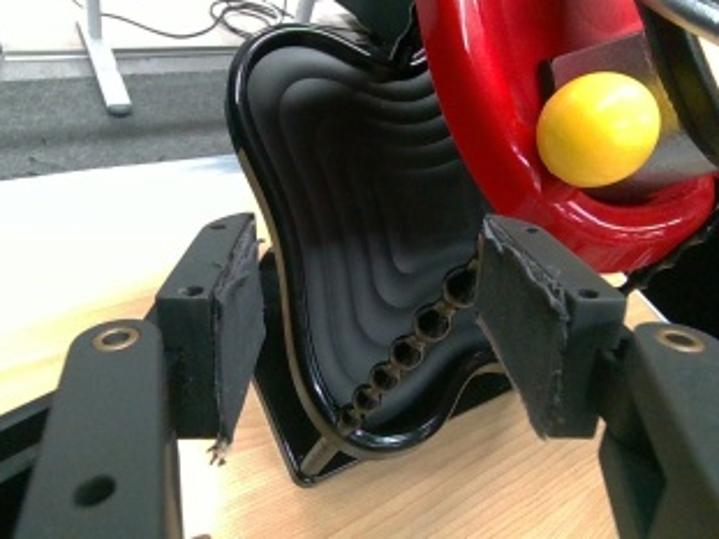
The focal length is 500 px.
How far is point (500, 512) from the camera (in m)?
0.424
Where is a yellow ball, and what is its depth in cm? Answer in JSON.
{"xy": [597, 133], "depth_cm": 13.4}
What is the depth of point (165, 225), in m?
0.496
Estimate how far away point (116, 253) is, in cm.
46.1
